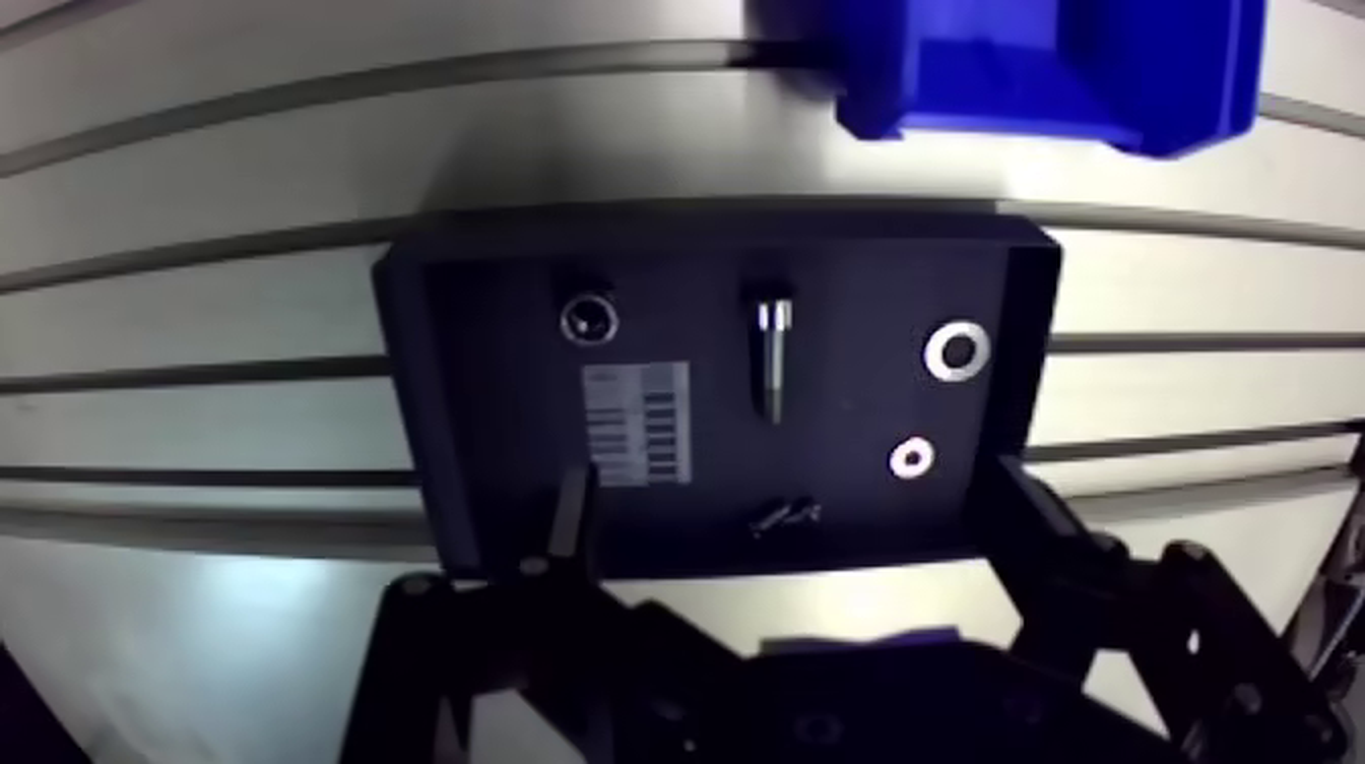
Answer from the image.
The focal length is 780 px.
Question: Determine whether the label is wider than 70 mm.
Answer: No

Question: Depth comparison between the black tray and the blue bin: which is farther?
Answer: black tray

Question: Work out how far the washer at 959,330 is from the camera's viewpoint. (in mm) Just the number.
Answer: 250

